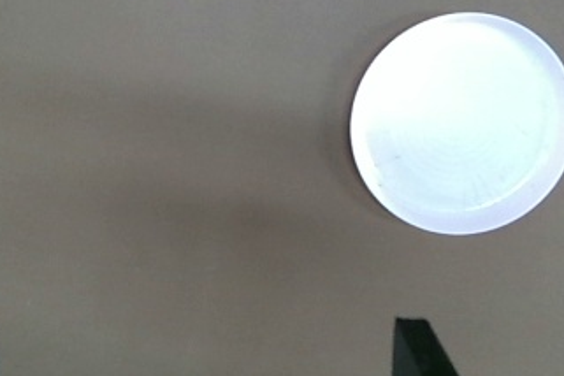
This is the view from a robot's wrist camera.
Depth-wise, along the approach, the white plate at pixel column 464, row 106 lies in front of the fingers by 40 cm.
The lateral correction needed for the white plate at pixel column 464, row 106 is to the right.
